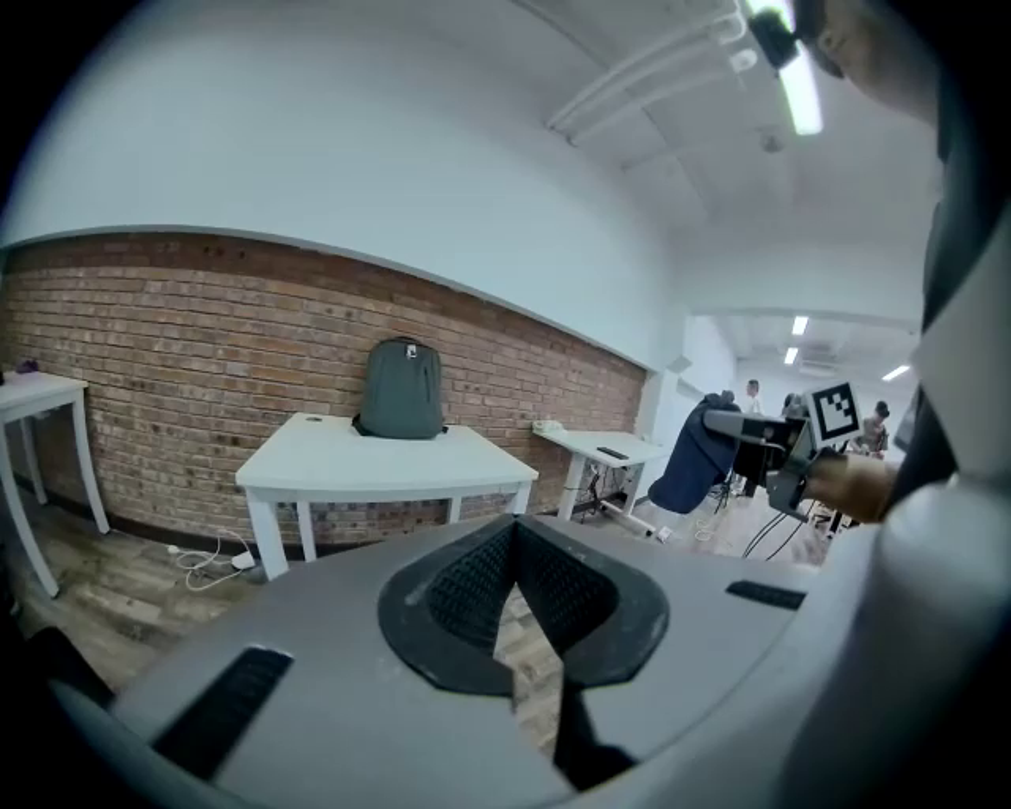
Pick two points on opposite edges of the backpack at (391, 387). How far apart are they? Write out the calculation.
Physical size ≈ 27.1 cm
Opposite edges: (365, 387), (439, 387)
Apparent size = 439 − 365 = 74 px
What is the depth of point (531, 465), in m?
1.533
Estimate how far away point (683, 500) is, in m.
0.262
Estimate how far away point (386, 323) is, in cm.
94.7
